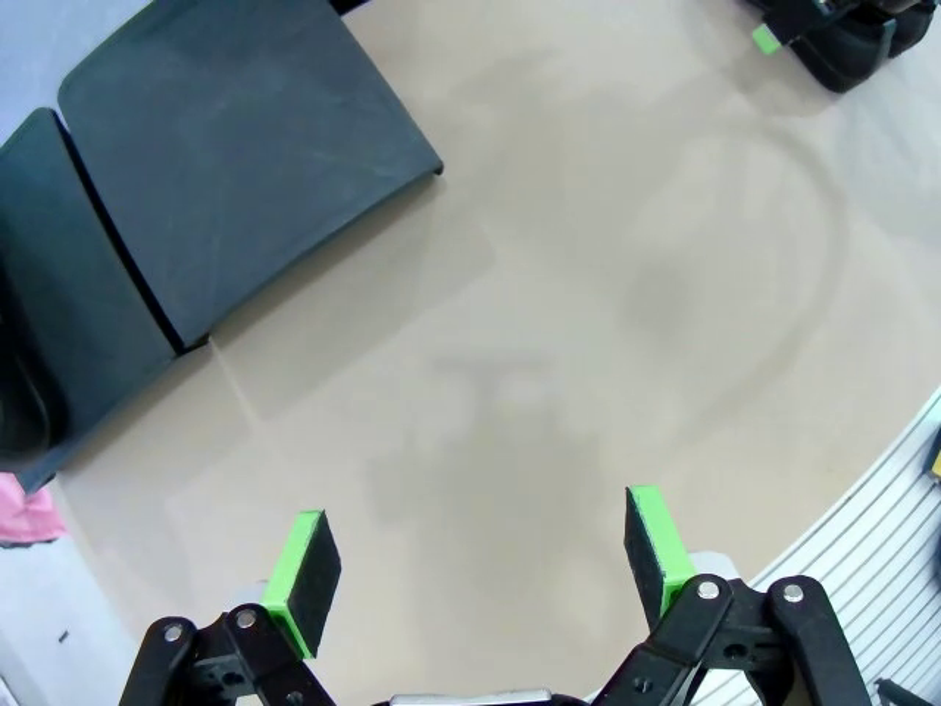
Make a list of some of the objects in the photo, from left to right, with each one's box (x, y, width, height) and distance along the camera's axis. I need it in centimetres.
1. dark gray folding board: [0, 109, 176, 382]; 31.6 cm
2. dark gray folding board: [59, 0, 382, 347]; 31.6 cm

